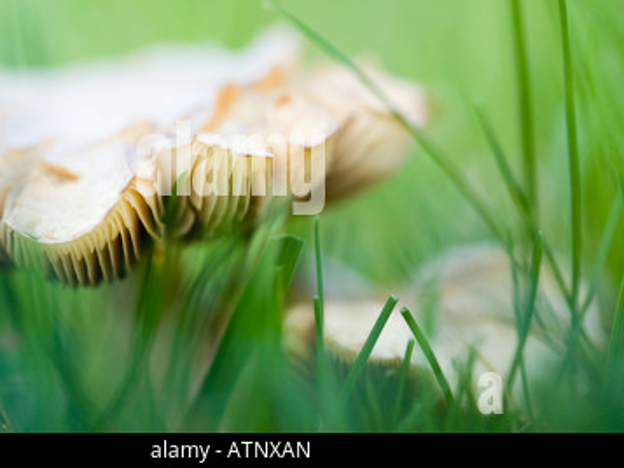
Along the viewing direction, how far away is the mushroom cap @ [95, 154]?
approx. 5.0 inches
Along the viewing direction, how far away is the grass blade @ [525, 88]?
approx. 5.3 inches
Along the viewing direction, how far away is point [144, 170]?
approx. 4.6 inches
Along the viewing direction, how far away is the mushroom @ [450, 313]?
approx. 5.5 inches
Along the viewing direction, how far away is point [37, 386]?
approx. 4.7 inches
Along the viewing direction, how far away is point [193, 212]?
approx. 5.0 inches
